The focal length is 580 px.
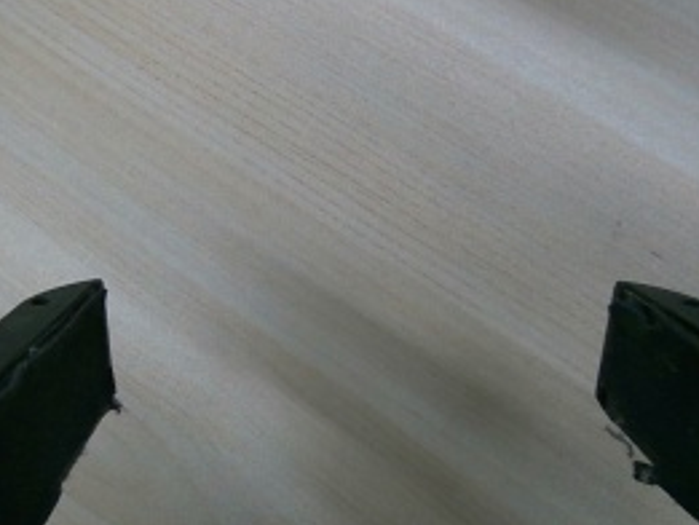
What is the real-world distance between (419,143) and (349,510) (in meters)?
0.088

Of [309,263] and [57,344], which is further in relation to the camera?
[309,263]

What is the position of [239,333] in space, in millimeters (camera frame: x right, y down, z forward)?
(-27, 17, 141)

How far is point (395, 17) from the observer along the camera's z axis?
5.53 inches

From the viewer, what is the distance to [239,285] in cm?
14.1

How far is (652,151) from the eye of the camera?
5.29 inches

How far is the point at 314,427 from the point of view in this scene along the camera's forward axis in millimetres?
138

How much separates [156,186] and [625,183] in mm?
110

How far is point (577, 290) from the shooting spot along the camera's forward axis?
135 mm

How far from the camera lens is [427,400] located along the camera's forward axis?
136 mm

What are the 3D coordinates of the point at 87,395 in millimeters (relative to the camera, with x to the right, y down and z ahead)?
(-40, 20, 84)

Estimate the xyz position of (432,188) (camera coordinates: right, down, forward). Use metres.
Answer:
(0.019, -0.017, 0.138)

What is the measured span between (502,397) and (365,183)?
59 mm

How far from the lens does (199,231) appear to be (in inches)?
5.61

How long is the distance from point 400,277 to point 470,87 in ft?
0.155

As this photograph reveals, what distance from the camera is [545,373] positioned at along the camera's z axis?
13.4cm

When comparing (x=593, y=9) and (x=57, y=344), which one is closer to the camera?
(x=57, y=344)

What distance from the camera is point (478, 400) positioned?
135 mm

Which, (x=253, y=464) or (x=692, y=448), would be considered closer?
(x=692, y=448)

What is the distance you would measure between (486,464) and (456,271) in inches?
1.75

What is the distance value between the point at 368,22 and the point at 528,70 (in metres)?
0.039
